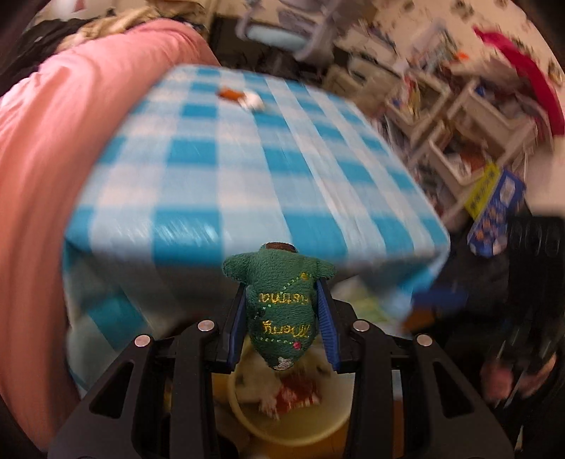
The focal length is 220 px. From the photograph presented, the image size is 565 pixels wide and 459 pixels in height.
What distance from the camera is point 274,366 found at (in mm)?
95

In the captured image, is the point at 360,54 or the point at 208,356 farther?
the point at 360,54

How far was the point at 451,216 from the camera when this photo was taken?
27.34 inches

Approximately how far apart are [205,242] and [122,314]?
13.4cm

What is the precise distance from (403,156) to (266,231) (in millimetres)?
1013

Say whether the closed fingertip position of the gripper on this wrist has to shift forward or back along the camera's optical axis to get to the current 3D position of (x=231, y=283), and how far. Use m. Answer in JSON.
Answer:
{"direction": "forward", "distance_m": 0.066}

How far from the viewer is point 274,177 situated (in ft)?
0.762

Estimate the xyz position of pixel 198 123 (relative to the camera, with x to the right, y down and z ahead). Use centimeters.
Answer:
(-11.0, -14.3, 25.2)

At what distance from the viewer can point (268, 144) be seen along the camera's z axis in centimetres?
27.0

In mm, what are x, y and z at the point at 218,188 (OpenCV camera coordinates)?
(-58, -38, 195)

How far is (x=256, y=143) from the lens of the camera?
0.865 feet

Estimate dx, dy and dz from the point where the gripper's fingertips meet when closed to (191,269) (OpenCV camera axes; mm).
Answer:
(-71, -3, 33)

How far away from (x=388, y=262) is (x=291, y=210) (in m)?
0.130

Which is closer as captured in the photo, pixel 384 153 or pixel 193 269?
pixel 193 269

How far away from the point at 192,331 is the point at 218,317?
0.015 meters

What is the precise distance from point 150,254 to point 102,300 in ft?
0.301

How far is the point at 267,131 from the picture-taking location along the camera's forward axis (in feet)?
0.959

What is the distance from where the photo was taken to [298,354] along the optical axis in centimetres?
9.3

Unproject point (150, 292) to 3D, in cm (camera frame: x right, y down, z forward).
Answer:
(-13.7, 6.6, 19.2)

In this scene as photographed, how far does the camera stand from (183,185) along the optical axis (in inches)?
7.22

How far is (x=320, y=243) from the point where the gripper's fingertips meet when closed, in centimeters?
7.9

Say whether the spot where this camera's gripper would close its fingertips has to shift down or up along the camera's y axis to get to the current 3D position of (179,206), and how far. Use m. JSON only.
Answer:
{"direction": "up", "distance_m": 0.055}

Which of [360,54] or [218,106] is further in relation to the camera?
[360,54]

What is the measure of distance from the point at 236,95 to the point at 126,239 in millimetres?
302

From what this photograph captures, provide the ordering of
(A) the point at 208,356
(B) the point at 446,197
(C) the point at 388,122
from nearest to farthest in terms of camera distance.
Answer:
(A) the point at 208,356, (B) the point at 446,197, (C) the point at 388,122

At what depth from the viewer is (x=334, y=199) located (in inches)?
9.60

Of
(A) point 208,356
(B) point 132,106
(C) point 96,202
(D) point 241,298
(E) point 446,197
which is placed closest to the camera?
(A) point 208,356
